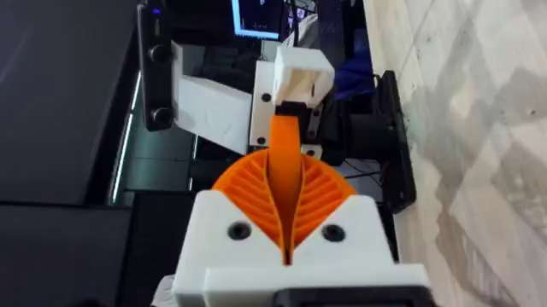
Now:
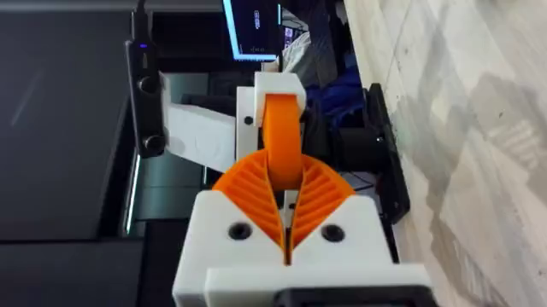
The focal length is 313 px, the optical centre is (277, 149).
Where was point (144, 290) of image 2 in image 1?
[130, 260]
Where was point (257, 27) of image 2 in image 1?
[262, 3]
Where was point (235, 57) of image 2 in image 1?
[236, 32]
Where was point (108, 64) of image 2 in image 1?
[102, 28]
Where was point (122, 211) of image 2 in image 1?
[110, 180]
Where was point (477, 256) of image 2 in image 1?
[487, 252]
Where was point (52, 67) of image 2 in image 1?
[43, 26]
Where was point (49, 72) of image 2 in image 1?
[39, 30]
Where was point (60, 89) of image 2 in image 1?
[50, 49]
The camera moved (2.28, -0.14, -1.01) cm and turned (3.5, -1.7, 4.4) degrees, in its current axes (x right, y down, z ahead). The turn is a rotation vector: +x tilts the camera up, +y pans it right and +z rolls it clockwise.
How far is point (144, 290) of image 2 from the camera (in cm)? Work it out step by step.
Same point in image 1: (130, 260)
Lens distortion: small
With the camera's turn undone = (130, 260) rotated by (-3.5, 1.7, -4.4) degrees = (147, 291)
Parallax in x = 147 - 144 = 3 px, too small to triangulate
Estimated depth ≈ 177.6 cm
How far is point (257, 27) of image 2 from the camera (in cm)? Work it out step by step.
Same point in image 1: (262, 3)
Lens distortion: small
With the camera's turn undone = (262, 3) rotated by (-3.5, 1.7, -4.4) degrees = (261, 27)
Parallax in x = 261 - 257 = 4 px, too small to triangulate
Estimated depth ≈ 184.8 cm
